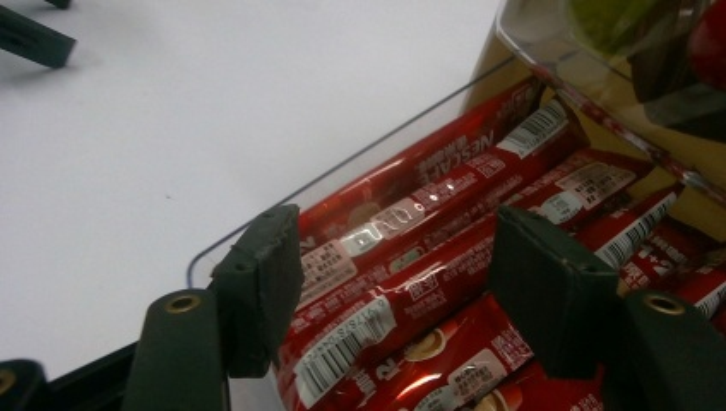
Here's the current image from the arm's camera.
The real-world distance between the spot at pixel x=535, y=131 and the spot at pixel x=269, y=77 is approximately 7.3 in.
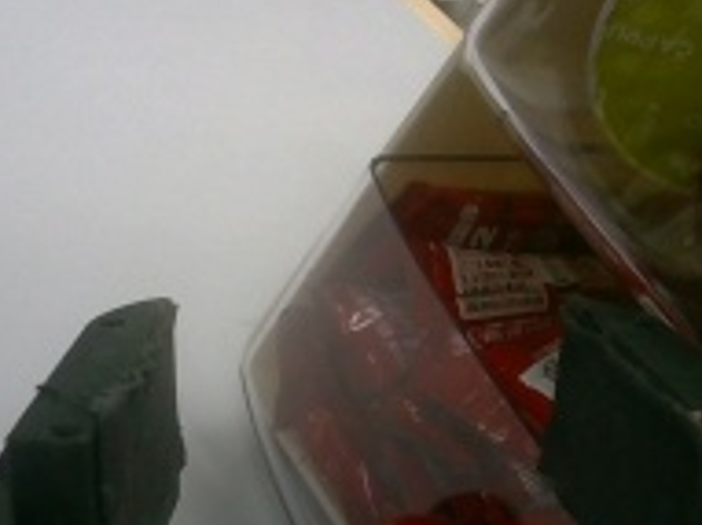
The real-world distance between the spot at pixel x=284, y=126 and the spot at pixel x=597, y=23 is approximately 7.6 in.
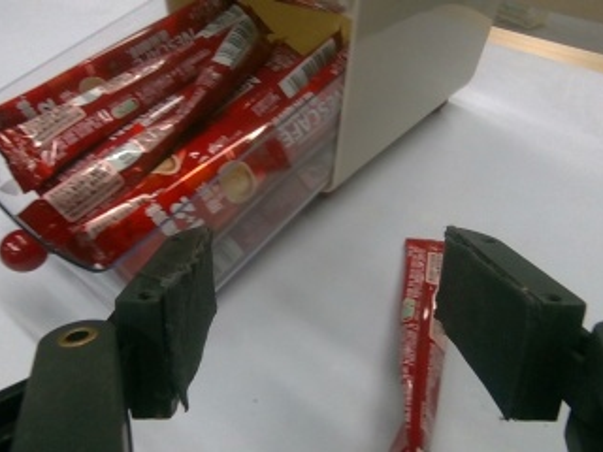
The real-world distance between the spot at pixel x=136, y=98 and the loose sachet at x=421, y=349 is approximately 6.6 in.
